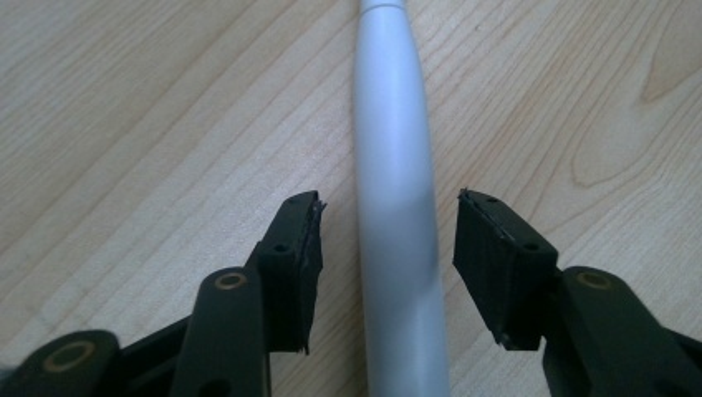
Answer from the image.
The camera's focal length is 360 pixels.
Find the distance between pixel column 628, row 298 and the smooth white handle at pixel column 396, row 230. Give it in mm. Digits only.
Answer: 60
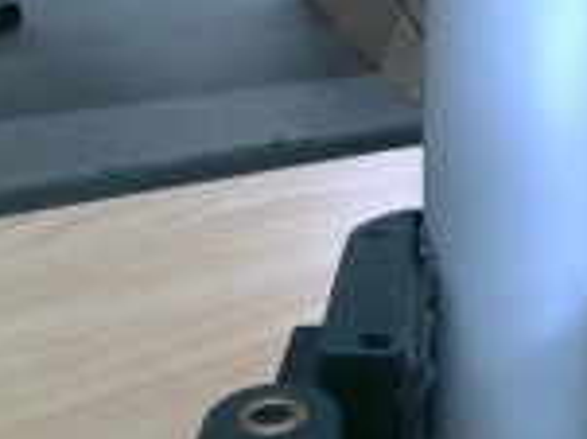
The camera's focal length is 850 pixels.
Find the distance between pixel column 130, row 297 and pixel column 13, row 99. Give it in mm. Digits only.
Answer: 1276
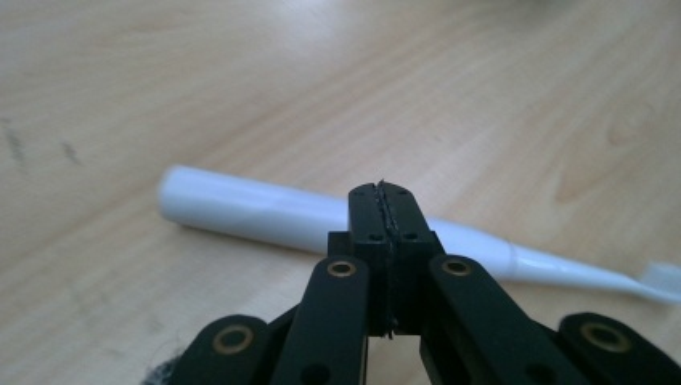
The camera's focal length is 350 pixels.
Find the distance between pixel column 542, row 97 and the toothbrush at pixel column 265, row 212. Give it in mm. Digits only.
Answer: 178
